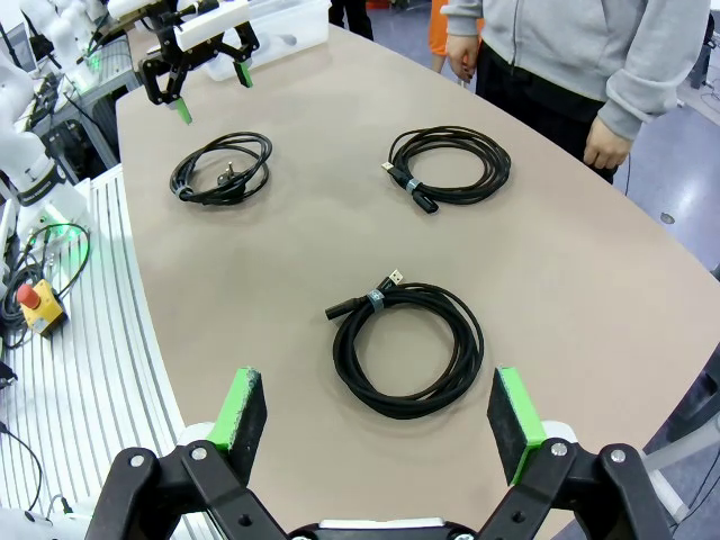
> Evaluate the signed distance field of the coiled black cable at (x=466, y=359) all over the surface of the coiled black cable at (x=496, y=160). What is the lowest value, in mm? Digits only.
105
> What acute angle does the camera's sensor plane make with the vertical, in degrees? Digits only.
52
